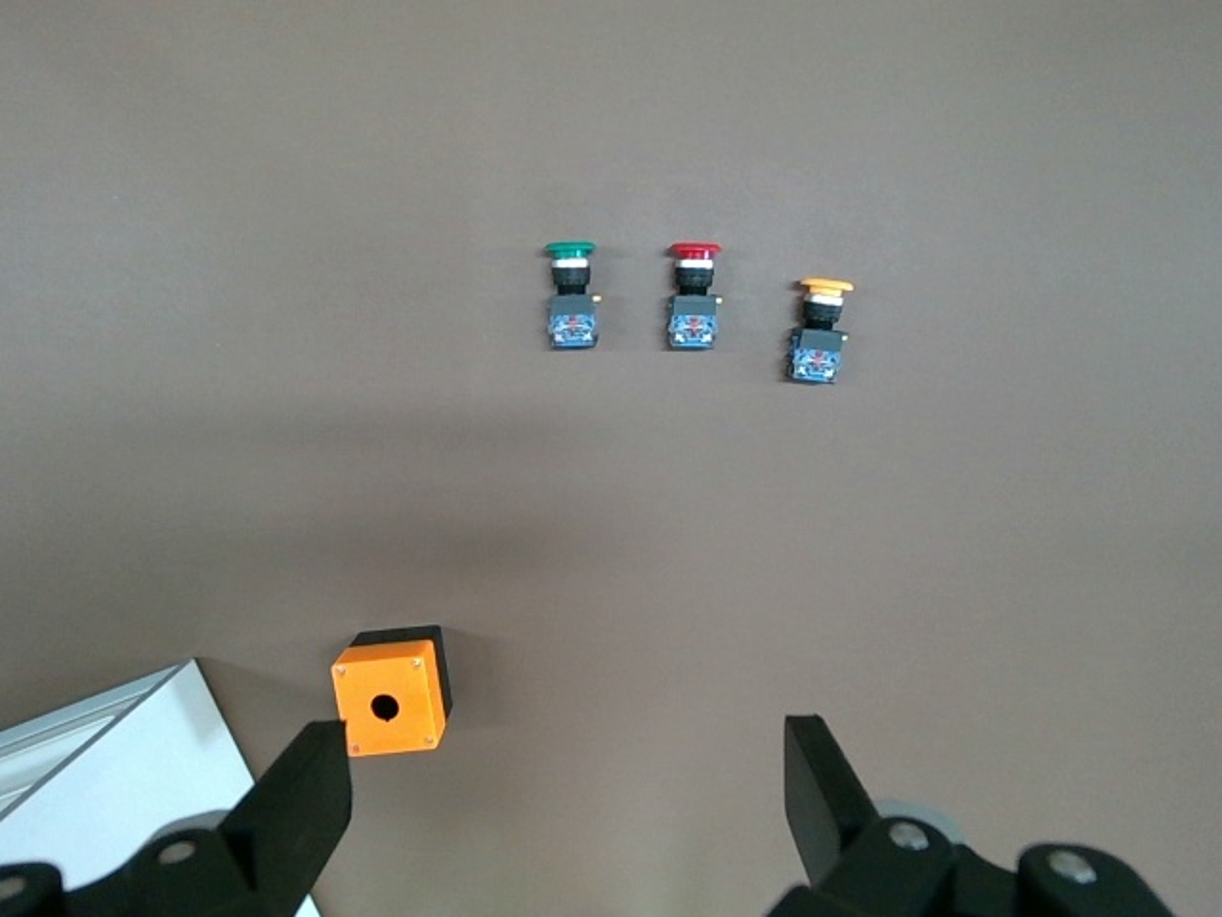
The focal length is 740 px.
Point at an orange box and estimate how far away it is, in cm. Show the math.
Position in the image: (392, 679)
Opposite edges: (386, 631), (398, 751)
Span in pixels = √((398 - 386)² + (751 - 631)²) = 121 px
True span ≈ 9.7 cm
Distance = focal length × true span / span in pixels = 740 × 9.7 / 121 = 59.3 cm
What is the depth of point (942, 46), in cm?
54.6
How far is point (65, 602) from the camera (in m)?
0.625
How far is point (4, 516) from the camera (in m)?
0.611
